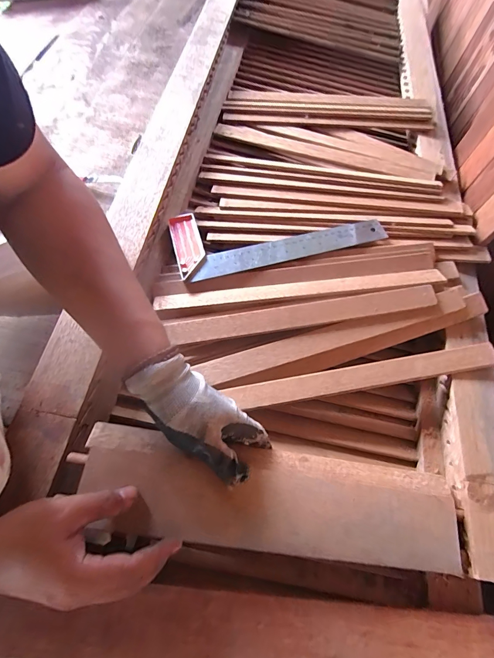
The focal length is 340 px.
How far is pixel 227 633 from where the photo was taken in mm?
298

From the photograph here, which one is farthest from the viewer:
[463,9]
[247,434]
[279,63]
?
[463,9]

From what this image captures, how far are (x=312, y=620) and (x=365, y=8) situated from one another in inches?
47.64

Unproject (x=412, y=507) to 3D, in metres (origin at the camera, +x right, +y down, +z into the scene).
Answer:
(0.169, 0.184, 0.336)

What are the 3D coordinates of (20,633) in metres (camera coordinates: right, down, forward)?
(-0.197, 0.265, 0.286)

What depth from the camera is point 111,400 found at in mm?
400

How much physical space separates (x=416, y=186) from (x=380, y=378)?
32.9 centimetres

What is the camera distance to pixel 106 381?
0.400 meters

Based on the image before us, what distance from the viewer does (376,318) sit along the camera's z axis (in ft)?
1.424

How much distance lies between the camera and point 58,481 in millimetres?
327

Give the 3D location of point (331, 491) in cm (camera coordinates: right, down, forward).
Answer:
(8.7, 16.7, 33.8)

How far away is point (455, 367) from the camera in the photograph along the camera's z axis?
41.8 centimetres

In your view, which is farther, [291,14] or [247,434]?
[291,14]

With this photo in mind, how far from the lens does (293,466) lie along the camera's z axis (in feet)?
1.163

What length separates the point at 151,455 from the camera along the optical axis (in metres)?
0.332

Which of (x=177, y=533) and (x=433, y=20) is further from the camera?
(x=433, y=20)

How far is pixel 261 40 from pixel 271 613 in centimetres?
103.7

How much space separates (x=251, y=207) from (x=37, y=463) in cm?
44.4

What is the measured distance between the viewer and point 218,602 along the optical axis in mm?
310

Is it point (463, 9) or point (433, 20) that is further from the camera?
point (433, 20)

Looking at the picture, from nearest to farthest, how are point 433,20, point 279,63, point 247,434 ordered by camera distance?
point 247,434, point 279,63, point 433,20

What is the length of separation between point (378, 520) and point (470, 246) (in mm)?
405

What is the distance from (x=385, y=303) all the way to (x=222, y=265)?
0.223 metres
